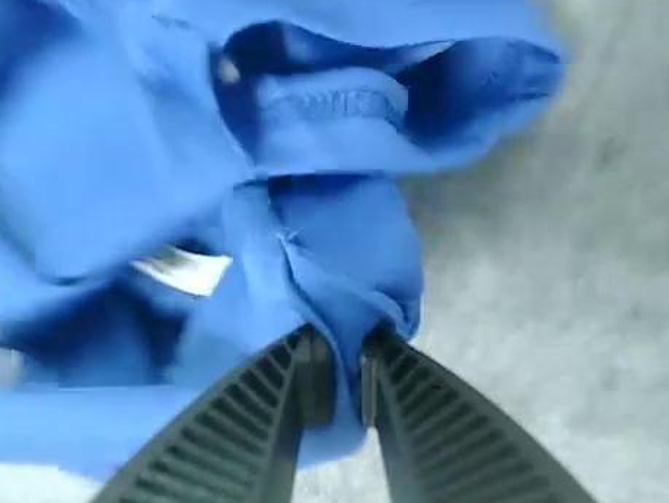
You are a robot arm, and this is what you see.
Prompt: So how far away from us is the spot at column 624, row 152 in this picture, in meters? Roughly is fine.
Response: Around 0.18 meters.

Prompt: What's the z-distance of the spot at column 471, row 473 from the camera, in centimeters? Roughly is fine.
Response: Around 9 centimeters.

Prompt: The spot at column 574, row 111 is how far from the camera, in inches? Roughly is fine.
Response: It's 7 inches away.

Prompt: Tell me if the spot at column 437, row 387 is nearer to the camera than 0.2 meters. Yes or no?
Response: yes

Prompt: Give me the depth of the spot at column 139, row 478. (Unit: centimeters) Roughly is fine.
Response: 9 centimeters.

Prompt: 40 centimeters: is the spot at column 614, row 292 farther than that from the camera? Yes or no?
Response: no

